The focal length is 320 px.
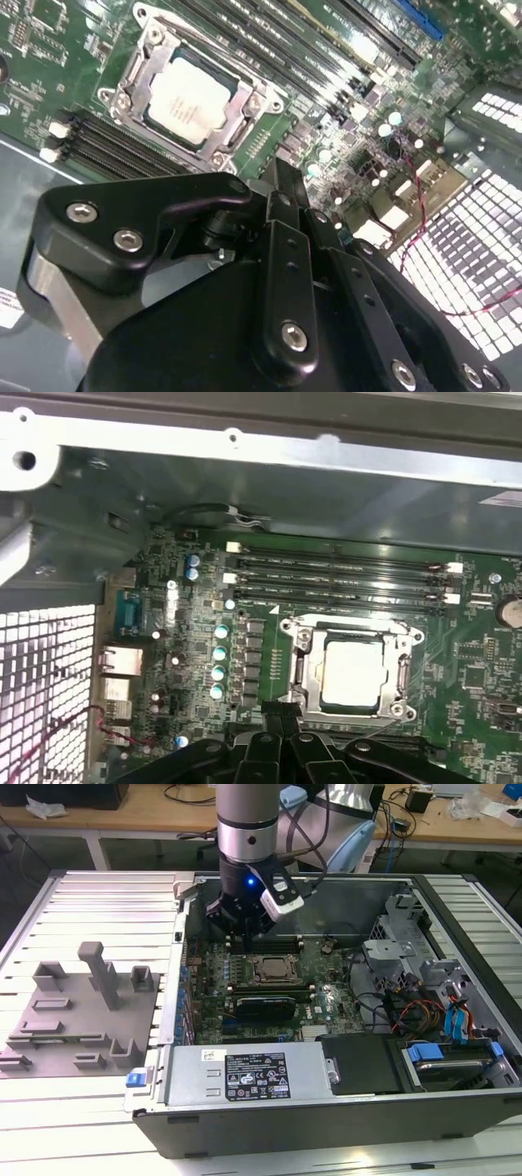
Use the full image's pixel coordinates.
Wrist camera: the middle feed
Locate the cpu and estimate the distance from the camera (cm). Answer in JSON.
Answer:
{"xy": [353, 674], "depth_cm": 22.3}

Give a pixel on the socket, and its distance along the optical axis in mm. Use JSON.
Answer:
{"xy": [298, 666], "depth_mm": 226}

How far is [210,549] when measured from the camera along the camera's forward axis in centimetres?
22.9

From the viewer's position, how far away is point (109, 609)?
20.6 cm

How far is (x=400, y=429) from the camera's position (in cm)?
7.7

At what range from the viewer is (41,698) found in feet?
0.48

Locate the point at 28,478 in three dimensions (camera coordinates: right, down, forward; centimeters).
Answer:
(-5.7, -2.8, 7.8)

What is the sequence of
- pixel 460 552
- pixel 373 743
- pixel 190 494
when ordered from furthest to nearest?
pixel 460 552
pixel 190 494
pixel 373 743

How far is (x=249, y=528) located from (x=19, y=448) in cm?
15.4

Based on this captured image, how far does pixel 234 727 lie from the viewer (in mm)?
227

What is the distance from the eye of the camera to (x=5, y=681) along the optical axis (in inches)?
4.88

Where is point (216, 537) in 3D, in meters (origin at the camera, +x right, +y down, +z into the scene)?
(-0.031, -0.039, 0.229)

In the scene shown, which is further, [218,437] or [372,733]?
[372,733]

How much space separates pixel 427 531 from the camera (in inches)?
7.40

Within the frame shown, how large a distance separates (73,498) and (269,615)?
14.8 cm

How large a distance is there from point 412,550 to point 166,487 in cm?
17.2

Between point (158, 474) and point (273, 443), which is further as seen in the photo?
point (158, 474)

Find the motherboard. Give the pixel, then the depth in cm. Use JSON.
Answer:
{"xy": [205, 604], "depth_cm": 22.9}

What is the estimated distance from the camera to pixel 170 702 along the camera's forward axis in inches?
8.64

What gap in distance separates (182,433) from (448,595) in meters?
0.20
